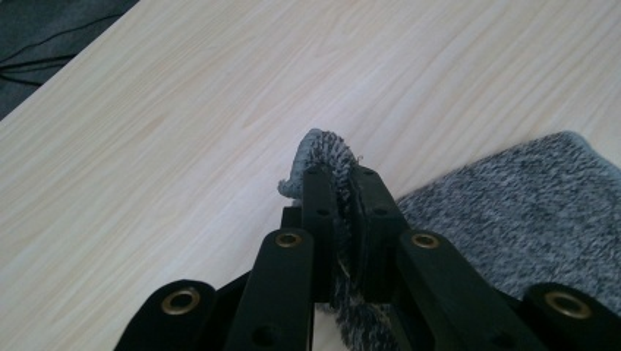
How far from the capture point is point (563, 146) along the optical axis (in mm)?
174

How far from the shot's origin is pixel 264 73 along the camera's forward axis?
0.764ft

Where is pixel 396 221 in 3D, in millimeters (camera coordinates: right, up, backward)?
(21, -11, -79)

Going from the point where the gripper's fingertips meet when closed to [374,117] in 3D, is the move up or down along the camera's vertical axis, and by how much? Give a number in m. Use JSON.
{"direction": "up", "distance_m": 0.045}

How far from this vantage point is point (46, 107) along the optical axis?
26.3 cm

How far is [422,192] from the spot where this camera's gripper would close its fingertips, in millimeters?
90

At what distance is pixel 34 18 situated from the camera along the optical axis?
1283 millimetres

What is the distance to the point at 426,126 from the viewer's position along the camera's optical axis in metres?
0.199

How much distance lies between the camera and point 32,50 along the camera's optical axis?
1.229 m

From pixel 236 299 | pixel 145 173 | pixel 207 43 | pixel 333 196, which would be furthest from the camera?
pixel 207 43

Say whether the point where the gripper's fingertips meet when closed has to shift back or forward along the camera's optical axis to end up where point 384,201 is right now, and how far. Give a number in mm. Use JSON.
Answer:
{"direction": "back", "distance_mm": 26}

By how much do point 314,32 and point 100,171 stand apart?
189 mm

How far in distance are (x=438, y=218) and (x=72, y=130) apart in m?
0.277

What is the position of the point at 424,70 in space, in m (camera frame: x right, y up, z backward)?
(0.075, 0.070, -0.210)

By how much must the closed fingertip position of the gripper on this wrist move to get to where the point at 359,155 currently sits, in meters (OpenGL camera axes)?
(0.021, 0.020, -0.086)

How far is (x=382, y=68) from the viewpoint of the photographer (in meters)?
0.217

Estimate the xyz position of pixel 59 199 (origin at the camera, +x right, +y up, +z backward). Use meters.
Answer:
(-0.187, -0.018, -0.234)

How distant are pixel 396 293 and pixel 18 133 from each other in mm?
326

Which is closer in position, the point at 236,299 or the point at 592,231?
the point at 236,299

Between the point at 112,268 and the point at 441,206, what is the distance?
0.213 m

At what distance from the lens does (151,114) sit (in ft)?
0.791

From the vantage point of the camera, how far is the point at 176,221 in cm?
21.1

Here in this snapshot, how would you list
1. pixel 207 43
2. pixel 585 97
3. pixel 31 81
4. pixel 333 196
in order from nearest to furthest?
pixel 333 196, pixel 585 97, pixel 207 43, pixel 31 81

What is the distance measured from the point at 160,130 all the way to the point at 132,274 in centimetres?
10.2

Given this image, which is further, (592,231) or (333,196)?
(592,231)

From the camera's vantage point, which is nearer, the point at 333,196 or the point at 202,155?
the point at 333,196

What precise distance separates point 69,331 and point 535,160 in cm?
30.1
